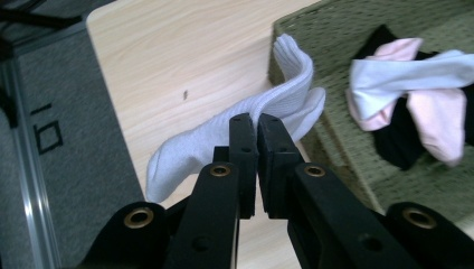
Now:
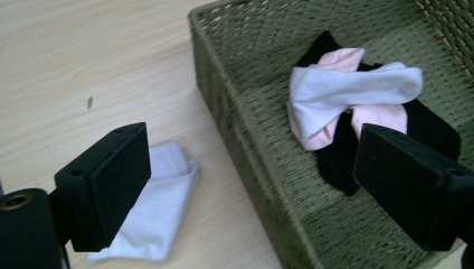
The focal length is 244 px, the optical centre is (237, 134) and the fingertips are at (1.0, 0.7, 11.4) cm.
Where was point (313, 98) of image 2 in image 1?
[372, 85]
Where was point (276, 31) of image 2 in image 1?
[337, 30]
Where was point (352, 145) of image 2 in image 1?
[408, 125]
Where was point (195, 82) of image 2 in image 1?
[266, 75]
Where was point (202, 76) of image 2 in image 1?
[276, 71]
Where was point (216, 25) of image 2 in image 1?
[291, 30]
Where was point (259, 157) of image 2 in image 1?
[332, 131]
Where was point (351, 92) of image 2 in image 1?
[407, 79]
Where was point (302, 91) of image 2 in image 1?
[361, 79]
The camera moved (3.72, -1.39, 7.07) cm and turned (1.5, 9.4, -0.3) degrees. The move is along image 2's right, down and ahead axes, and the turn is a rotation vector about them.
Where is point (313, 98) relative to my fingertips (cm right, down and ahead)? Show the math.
Same point in image 1: (372, 85)
Lens distortion: small, but the shift is too small to rely on once the turn is undone
Estimated depth ≈ 27.0 cm
Right of the camera = (x - centre x) × depth / focal length = (313 - 237) × 27.0 / 244 = 8.4 cm
Down from the camera = (y - centre y) × depth / focal length = (98 - 134) × 27.0 / 244 = -4.0 cm
From the fingertips = (right, down, depth) - fingertips = (8.4, -4.0, 27.0) - (1.0, 0.7, 11.4) = (7.4, -4.7, 15.6) cm
Between the fingers? no
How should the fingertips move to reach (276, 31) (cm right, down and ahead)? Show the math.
Same point in image 1: (337, 30)
Lens distortion: small
Without the rotation = (337, 30) rotated by (-1.5, -9.4, 0.3) degrees = (293, 43)
Parallax in x = 293 - 276 = 17 px
Pixels from centre = 293 - 237 = 56 px
Depth = (focal length × move right - pixels from centre × move ahead) / parallax = (244 × 3.72 - 56 × 7.07) / 17 = (907.68 - 395.92) / 17 = 511.76 / 17 = 30.1 cm
Right of the camera = (x - centre x) × depth / focal length = (276 - 237) × 30.1 / 244 = 4.8 cm
Down from the camera = (y - centre y) × depth / focal length = (31 - 134) × 30.1 / 244 = -12.7 cm
From the fingertips = (right, down, depth) - fingertips = (4.8, -12.7, 30.1) - (1.0, 0.7, 11.4) = (3.8, -13.4, 18.7) cm
Between the fingers? no
